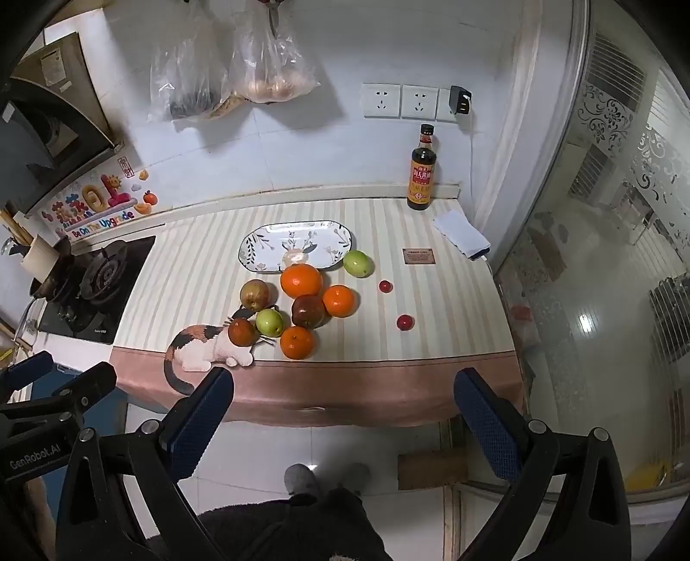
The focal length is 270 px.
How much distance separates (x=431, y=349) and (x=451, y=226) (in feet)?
1.121

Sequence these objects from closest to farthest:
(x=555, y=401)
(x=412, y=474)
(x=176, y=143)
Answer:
(x=555, y=401) → (x=176, y=143) → (x=412, y=474)

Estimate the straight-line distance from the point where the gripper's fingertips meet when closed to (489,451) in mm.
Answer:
79

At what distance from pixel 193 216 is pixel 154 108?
452 mm

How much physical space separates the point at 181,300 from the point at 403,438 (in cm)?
103.5

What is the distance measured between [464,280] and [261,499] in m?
1.213

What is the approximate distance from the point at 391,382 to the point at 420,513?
929 millimetres

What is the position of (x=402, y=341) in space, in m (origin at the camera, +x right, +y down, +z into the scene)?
(0.114, 0.094, 0.500)

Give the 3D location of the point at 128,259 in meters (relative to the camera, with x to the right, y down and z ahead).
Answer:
(-0.731, -0.116, 0.685)

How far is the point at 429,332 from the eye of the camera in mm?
506

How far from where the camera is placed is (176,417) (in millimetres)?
71

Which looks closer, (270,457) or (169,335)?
(169,335)

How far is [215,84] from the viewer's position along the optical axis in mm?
380

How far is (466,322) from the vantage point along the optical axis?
511 millimetres

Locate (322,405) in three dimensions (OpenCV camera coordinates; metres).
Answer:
(-0.037, 0.200, 0.447)

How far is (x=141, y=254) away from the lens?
691 mm

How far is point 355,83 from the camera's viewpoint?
1.516 ft

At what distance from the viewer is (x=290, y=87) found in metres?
0.394

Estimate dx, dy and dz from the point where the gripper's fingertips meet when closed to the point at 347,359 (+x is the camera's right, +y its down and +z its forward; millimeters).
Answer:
(8, 86, 358)

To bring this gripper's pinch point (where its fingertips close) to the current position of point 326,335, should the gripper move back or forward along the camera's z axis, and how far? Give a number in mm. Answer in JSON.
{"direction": "forward", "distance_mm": 387}

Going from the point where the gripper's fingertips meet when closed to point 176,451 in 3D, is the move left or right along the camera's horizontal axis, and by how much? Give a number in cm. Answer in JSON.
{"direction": "left", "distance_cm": 5.4}

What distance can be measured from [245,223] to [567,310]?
33.96 inches

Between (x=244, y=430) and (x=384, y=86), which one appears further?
(x=244, y=430)

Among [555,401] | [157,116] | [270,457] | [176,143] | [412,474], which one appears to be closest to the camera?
[157,116]

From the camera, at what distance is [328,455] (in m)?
1.024

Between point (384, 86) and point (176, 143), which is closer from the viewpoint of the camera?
point (384, 86)

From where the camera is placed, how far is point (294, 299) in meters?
0.511
